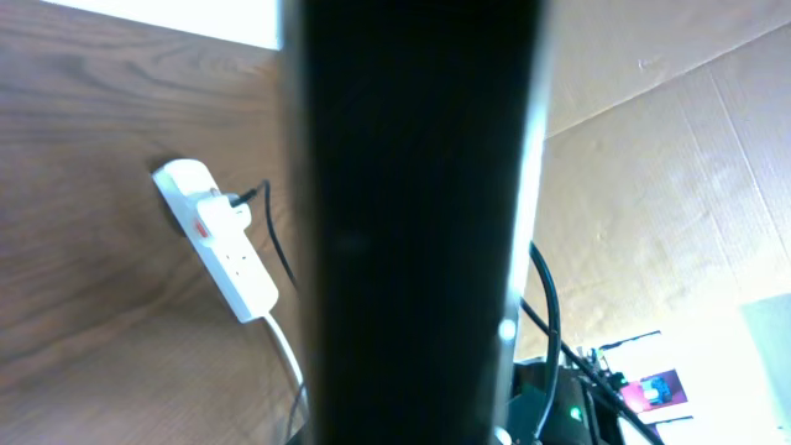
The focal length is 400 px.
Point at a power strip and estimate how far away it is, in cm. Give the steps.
Location: (213, 221)
Opposite edges: (180, 159), (270, 309)
Apparent size = sqrt((270 - 180)^2 + (309 - 159)^2) = 175 px
Physical size ≈ 20.6 cm
Depth = focal length * physical size / apparent size = 400 * 20.6 / 175 = 47.1 cm
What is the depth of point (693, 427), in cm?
252.9
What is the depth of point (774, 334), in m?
2.875
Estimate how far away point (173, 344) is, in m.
0.400
